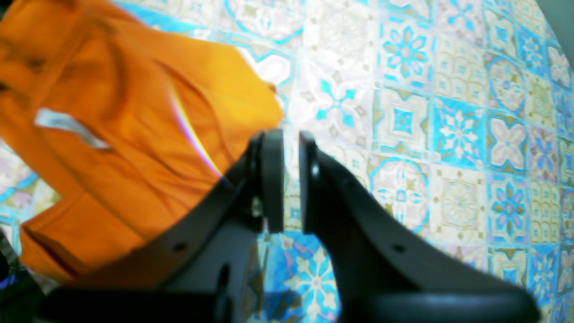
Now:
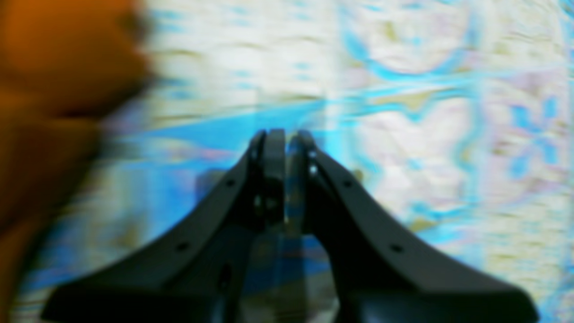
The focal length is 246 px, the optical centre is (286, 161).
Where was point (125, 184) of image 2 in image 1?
[260, 256]
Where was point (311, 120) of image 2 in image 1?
hidden
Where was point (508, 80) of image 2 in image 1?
[446, 248]
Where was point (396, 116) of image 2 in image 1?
hidden
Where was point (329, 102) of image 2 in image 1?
hidden
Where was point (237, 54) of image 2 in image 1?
hidden
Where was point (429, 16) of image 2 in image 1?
[411, 208]
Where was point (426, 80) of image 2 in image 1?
hidden
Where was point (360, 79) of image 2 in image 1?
hidden
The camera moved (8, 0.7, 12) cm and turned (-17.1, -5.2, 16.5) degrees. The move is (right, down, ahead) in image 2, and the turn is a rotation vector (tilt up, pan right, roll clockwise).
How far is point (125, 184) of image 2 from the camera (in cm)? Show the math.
Match in image 1: (260, 256)
Lens distortion: small
Without the rotation = (260, 256) rotated by (17.1, 5.2, -16.5) degrees = (299, 179)
Shift in x = 299 - 125 = 174 px
Pixels from centre = 299 - 286 = 13 px
Depth = (focal length * move right - pixels from centre * move ahead) / shift = (246 * 8 - 13 * 12) / 174 = (1968 - 156) / 174 = 1812 / 174 = 10.4 cm
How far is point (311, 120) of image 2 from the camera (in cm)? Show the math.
Match in image 1: hidden, so can't triangulate
Depth by eye: about 12.1 cm
